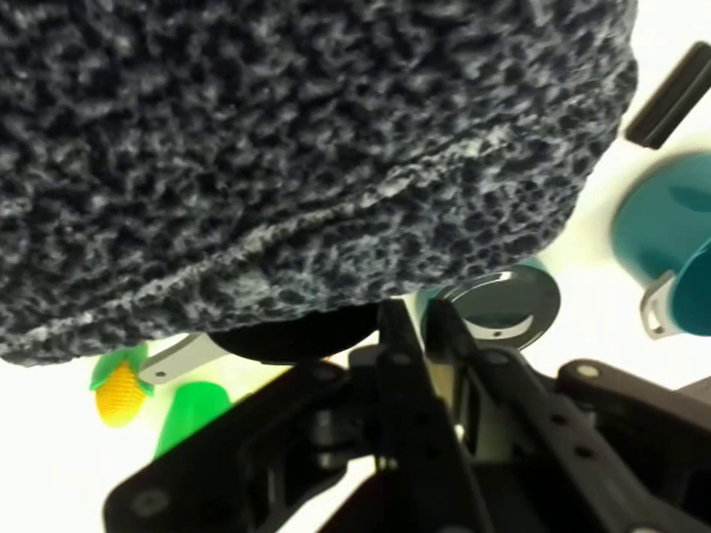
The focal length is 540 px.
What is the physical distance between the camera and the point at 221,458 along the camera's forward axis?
92 millimetres

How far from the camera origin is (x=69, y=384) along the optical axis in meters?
0.46

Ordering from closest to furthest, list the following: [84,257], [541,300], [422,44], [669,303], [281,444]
[281,444] → [422,44] → [84,257] → [669,303] → [541,300]

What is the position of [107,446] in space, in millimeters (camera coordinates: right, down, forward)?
(-248, 180, 525)

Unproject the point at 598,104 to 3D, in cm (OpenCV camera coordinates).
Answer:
(8.7, -5.8, 20.3)

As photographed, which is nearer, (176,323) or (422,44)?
(422,44)

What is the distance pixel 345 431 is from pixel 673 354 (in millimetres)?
565

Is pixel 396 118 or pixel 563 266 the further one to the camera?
pixel 563 266

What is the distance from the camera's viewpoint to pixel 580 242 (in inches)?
17.71

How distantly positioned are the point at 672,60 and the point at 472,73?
251 millimetres

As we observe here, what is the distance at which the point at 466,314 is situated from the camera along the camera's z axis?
0.43 meters

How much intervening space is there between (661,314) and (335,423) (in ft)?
1.14

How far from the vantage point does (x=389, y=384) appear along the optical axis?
116 mm

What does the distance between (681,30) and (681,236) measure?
12.7 centimetres

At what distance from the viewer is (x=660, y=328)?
41.0 cm

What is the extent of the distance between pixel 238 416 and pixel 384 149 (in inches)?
4.43

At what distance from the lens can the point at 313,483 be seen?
0.12 meters

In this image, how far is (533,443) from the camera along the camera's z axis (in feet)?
0.32

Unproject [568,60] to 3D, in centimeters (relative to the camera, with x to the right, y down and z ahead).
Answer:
(7.1, -6.9, 18.8)

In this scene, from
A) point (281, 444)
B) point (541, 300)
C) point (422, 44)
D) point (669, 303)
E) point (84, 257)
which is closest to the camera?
point (281, 444)

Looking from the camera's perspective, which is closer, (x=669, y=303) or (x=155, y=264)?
(x=155, y=264)

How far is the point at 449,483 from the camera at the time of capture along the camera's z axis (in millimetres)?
81

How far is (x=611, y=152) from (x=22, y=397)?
1.690 ft
